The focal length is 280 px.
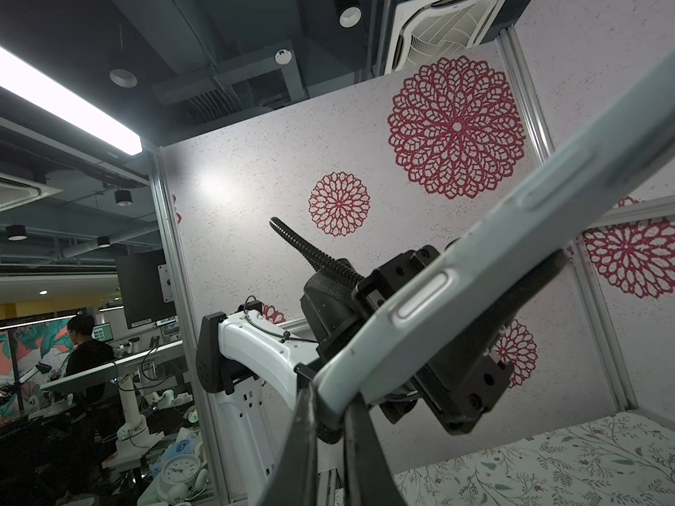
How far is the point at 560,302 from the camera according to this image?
74.6cm

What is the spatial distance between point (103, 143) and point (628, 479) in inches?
47.80

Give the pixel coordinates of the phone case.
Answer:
(500, 262)

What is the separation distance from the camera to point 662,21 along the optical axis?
0.462 m

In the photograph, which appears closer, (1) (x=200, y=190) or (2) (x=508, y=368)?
(2) (x=508, y=368)

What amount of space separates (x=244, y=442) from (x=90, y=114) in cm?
67.8

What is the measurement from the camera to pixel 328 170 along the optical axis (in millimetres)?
785

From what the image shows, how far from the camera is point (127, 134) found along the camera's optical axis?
2.152 feet

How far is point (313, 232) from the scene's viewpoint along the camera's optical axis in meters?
0.779

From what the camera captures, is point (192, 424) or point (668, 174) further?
point (192, 424)

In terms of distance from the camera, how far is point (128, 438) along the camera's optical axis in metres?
1.077

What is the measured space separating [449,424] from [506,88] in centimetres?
90.0

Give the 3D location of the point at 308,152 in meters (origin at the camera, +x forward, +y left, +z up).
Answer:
(0.790, 0.083, 0.267)

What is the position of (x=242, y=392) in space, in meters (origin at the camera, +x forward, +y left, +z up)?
(0.444, 0.148, -0.203)

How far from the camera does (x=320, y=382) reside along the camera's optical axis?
0.092m

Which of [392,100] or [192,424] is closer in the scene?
[392,100]

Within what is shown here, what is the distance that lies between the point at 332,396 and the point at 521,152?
0.897 meters

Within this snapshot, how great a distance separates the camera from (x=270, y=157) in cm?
79.3
